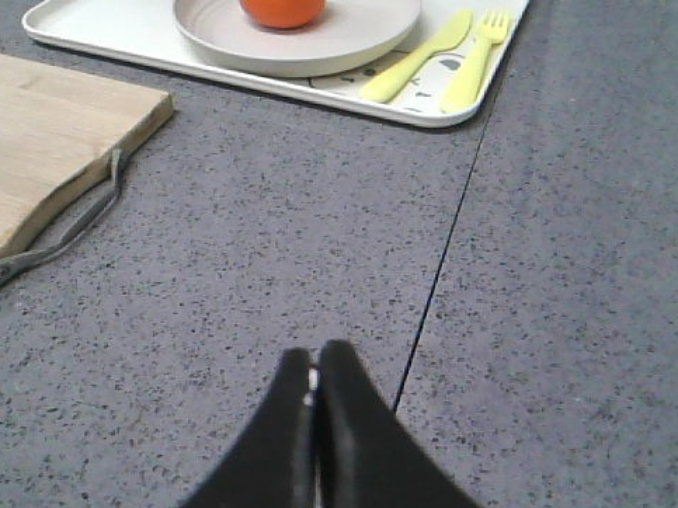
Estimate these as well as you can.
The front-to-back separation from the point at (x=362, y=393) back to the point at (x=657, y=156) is 346 mm.
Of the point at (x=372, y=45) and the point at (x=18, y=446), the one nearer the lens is the point at (x=18, y=446).
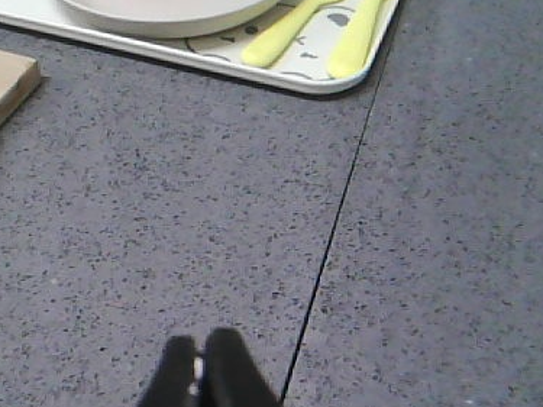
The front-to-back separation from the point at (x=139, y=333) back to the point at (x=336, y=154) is 92 mm.
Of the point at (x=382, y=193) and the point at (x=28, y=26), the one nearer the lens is the point at (x=382, y=193).
